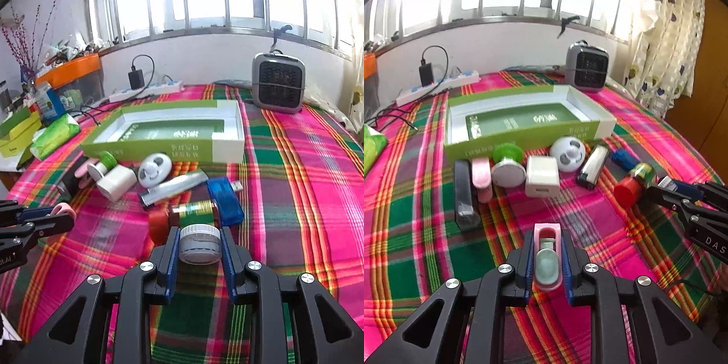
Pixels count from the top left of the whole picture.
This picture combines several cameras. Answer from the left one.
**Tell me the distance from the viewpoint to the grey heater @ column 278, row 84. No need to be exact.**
283 mm.

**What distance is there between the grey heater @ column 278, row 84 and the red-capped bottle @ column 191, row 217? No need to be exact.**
334 mm.

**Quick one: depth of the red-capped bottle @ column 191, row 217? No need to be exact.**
129 mm.

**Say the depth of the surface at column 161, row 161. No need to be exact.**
198 mm.

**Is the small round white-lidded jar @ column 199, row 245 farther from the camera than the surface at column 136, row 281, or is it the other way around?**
The small round white-lidded jar @ column 199, row 245.

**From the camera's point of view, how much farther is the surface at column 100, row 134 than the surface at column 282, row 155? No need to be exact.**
76 mm.

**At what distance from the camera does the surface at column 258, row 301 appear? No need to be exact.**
52 mm.

